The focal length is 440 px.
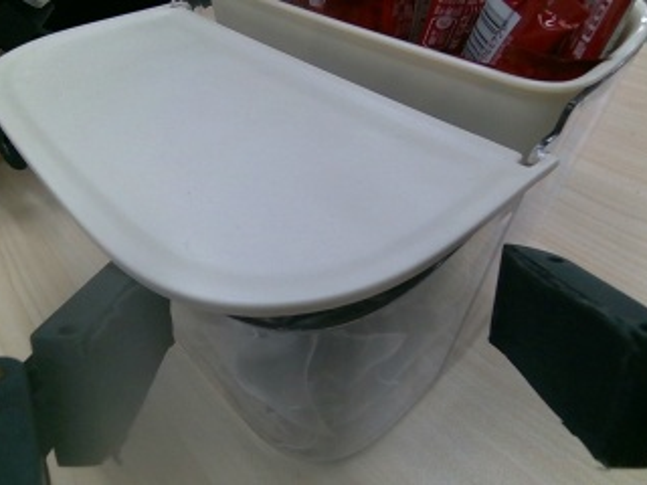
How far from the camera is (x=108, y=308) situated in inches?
2.70

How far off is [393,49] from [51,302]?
222mm

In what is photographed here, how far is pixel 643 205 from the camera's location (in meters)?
0.276

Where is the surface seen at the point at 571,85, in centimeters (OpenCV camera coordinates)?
(5.6, -3.5, 10.3)

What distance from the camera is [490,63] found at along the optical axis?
0.443 feet

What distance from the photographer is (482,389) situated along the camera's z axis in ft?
0.649

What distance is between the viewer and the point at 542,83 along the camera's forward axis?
0.342 feet

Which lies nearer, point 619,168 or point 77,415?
point 77,415

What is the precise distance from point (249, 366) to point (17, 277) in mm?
201

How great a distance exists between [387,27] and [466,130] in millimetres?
53

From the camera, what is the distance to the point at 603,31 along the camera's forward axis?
4.38 inches

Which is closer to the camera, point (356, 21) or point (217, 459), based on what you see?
point (356, 21)

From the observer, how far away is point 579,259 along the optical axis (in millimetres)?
247

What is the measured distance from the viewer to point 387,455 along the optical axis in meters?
0.179

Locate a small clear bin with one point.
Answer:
(340,384)

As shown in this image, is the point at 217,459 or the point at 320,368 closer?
the point at 320,368

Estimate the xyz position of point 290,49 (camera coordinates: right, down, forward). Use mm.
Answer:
(-12, -69, 157)

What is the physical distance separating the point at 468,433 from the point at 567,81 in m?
0.140

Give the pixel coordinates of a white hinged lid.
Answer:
(249, 160)
